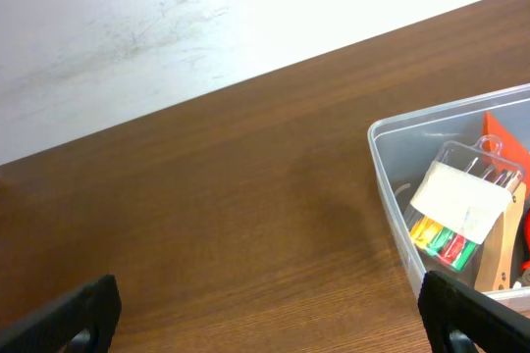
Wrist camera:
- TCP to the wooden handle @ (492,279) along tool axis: 13.7 cm
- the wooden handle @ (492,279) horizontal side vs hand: right
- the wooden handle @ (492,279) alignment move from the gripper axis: right by 19.3 cm, then down by 12.9 cm
